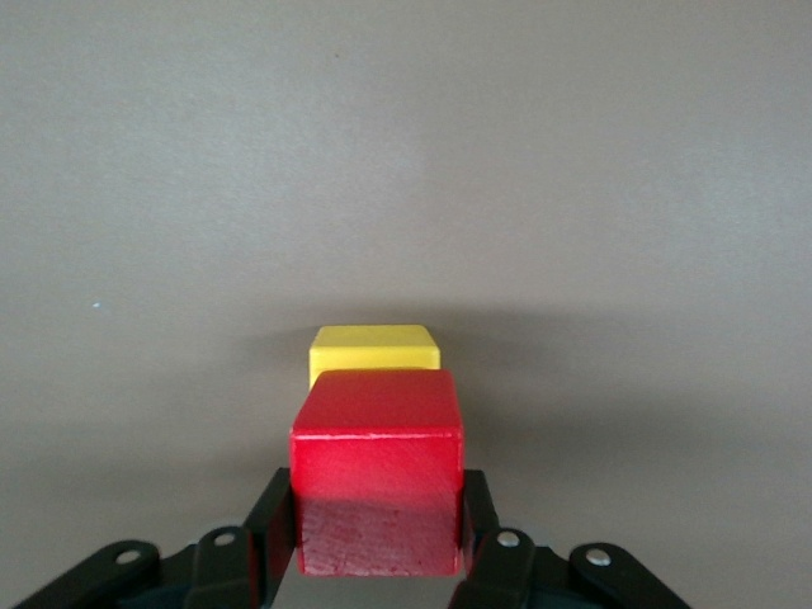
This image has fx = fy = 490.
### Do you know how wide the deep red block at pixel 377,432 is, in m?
0.050

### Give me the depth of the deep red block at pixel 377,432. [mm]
142

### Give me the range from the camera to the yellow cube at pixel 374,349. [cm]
19.1

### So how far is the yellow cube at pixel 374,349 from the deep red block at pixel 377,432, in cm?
5.3

